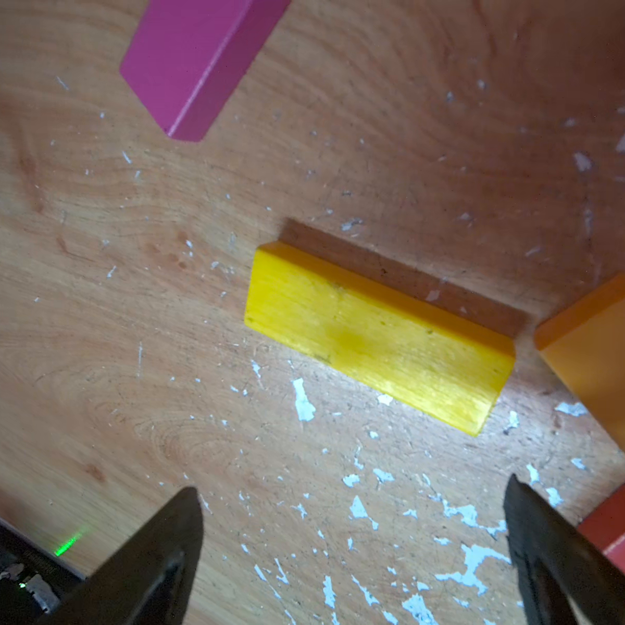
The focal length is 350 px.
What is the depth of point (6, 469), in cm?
27.9
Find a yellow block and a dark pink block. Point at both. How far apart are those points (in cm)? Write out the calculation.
Yellow block: pixel (422, 354), depth ≈ 11.3 cm
Dark pink block: pixel (196, 46), depth ≈ 10.8 cm
Difference across the image ≈ 11.4 cm
Depth difference = 11.3 - 10.8 = 0.5 cm
Distance = sqrt(difference across the image^2 + depth difference^2) = sqrt(11.4^2 + 0.5^2) = 11.4 cm
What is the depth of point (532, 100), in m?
0.096
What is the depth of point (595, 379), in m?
0.097
